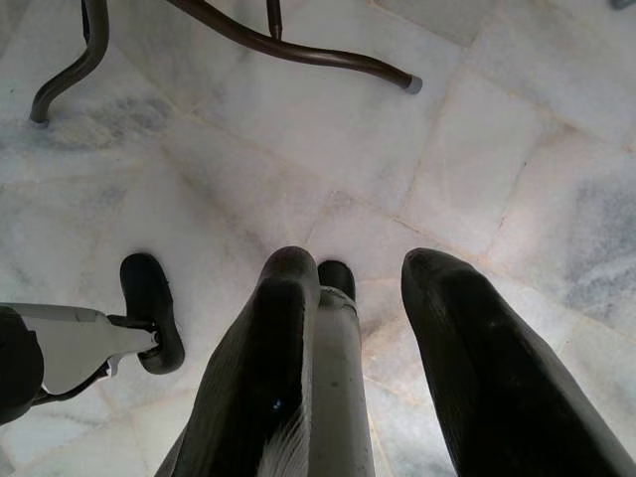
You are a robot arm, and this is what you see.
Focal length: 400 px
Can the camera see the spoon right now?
No.
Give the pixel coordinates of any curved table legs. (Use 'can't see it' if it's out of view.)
(286,47)
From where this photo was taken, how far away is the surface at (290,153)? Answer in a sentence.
Looking through the camera, the surface at (290,153) is about 0.666 meters away.
